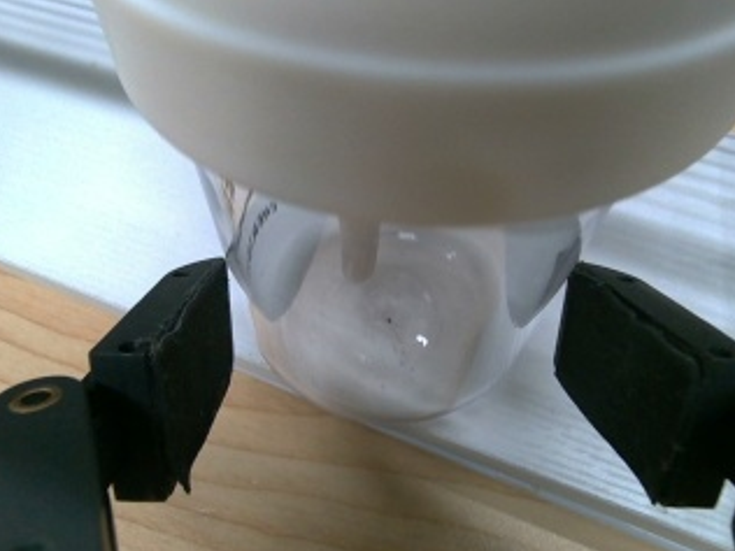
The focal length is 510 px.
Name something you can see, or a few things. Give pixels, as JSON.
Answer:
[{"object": "jar", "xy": [408, 335]}, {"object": "smooth white lid", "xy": [443, 91]}]

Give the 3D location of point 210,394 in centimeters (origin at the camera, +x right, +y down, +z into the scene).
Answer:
(-2.8, 2.1, 8.8)

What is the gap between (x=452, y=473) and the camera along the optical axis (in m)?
0.135

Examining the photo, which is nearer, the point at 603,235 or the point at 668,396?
the point at 668,396

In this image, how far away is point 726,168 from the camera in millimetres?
183

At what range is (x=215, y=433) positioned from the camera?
0.139 m

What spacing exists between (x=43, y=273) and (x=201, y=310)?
9.5 cm

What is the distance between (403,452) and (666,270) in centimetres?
9.5

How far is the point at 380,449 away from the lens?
138 millimetres

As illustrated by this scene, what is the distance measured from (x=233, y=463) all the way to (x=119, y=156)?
4.54 inches

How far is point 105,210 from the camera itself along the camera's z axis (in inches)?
6.43

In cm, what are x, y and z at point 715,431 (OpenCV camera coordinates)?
(4.9, 2.2, 7.2)

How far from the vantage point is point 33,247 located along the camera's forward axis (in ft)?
0.507

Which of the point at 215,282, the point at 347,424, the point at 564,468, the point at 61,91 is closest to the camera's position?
the point at 215,282

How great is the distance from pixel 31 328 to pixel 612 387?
0.164m

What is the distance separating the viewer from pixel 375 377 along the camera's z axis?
0.382ft

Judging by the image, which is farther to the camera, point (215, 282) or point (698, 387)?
point (215, 282)

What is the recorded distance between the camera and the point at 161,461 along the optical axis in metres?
0.071
